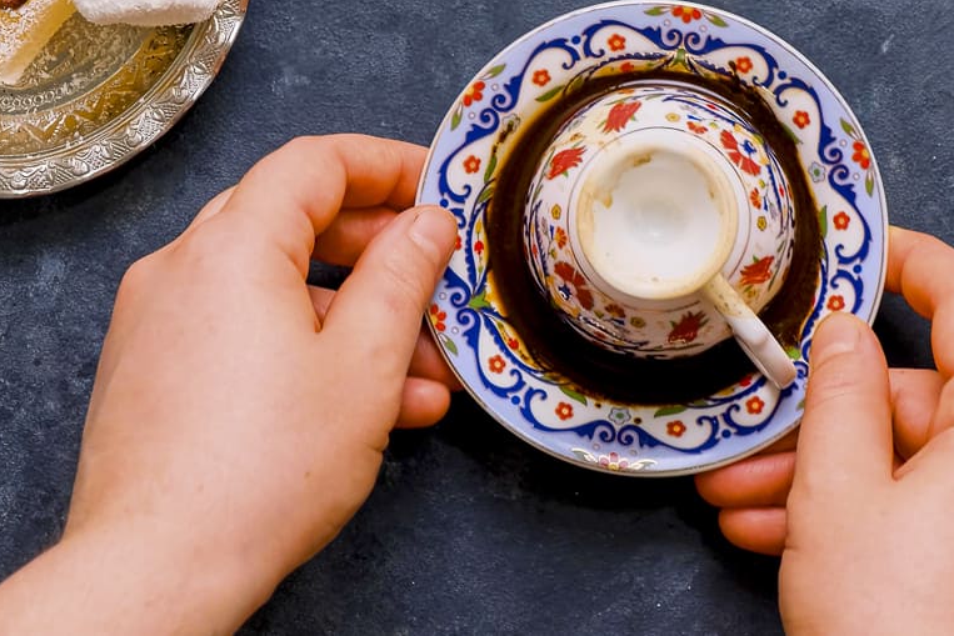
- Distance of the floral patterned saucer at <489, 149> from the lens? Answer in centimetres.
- 43.1cm
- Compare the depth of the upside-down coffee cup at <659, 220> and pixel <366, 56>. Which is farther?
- pixel <366, 56>
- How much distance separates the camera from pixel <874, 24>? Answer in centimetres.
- 47.8cm
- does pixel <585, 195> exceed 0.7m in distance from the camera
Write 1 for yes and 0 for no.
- 0
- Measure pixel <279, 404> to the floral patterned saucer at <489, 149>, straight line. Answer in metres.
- 0.086m
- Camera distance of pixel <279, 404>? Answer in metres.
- 0.392m
